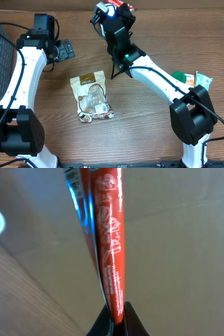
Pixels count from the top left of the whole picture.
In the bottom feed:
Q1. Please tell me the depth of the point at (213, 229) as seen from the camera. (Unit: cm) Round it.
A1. ~30 centimeters

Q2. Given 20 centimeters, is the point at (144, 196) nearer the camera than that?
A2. No

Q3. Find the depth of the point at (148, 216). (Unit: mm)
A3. ~300 millimeters

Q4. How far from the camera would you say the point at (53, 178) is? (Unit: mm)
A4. ~278 millimeters

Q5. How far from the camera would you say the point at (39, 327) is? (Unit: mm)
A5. ~377 millimeters

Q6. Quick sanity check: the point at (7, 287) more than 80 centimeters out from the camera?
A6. No

